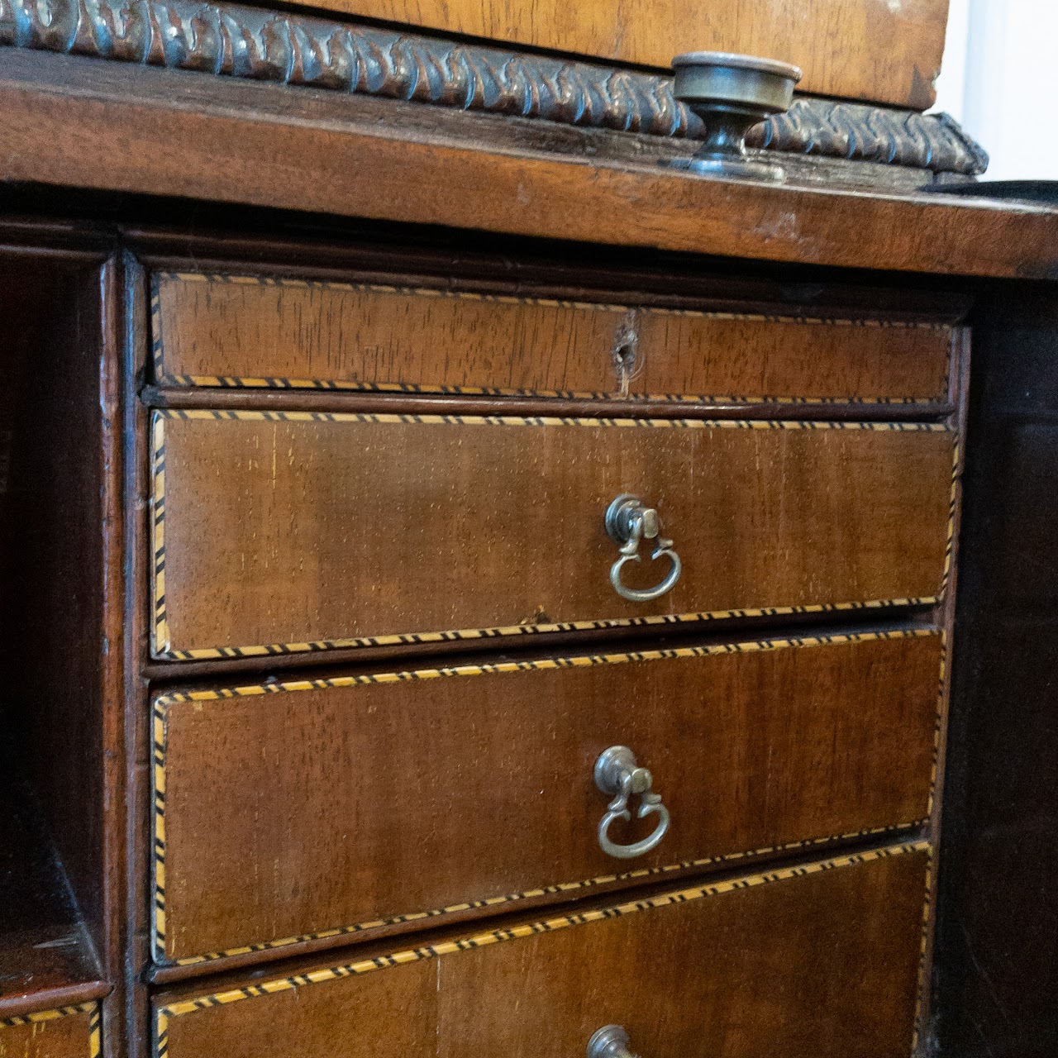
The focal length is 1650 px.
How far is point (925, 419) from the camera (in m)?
0.617
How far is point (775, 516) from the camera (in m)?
0.579
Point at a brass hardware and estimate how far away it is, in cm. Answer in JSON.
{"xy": [732, 108], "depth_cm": 55.0}
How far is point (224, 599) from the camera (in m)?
0.498
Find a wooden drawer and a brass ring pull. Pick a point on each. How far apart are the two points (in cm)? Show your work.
Wooden drawer: pixel (521, 525), depth ≈ 53.5 cm
Brass ring pull: pixel (621, 790), depth ≈ 54.7 cm
Gap across the image ≈ 9.4 cm
Depth gap = 54.7 - 53.5 = 1.2 cm
Straight-line distance = sqrt(gap across the image^2 + depth gap^2) = sqrt(9.4^2 + 1.2^2) = 9.5 cm
